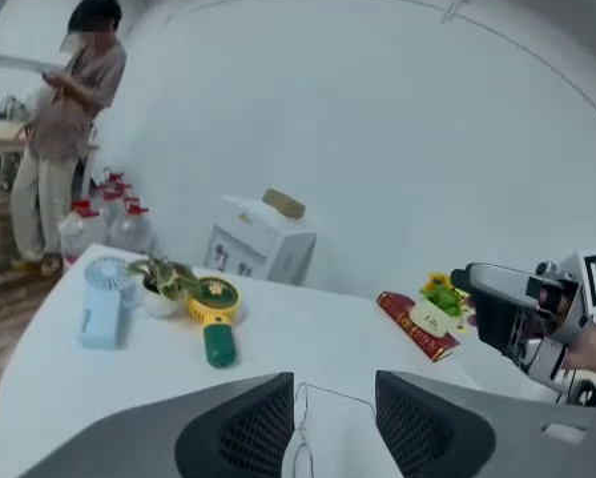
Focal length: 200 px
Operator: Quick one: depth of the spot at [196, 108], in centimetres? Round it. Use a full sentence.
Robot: In this image, the depth of the spot at [196, 108] is roughly 125 cm.
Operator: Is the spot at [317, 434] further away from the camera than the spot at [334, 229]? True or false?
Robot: false
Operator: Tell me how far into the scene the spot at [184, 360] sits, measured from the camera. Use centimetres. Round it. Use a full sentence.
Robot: From the lens, the spot at [184, 360] is about 21 cm away.
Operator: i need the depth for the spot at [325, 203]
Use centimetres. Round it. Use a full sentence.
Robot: From the viewpoint of this photo, the spot at [325, 203] is 87 cm away.
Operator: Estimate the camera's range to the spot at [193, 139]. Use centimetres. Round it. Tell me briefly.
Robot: The depth of the spot at [193, 139] is 125 cm.
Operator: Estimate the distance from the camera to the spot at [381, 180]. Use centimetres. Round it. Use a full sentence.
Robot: The camera is separated from the spot at [381, 180] by 76 cm.
